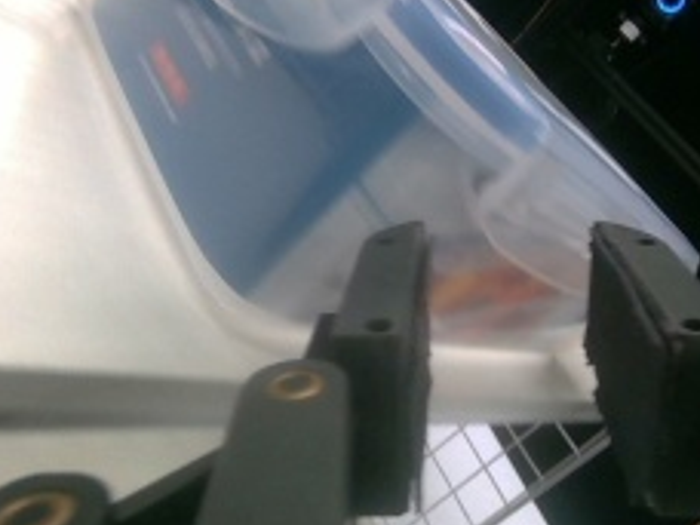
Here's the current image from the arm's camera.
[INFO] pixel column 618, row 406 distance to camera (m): 0.091
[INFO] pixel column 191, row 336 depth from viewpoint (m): 0.098
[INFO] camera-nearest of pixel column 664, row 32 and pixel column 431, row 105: pixel column 431, row 105
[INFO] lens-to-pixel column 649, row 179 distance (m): 1.232
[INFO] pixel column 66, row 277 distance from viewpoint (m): 0.091
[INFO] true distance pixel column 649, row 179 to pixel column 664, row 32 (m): 0.296
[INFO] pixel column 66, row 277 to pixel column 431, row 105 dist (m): 0.053
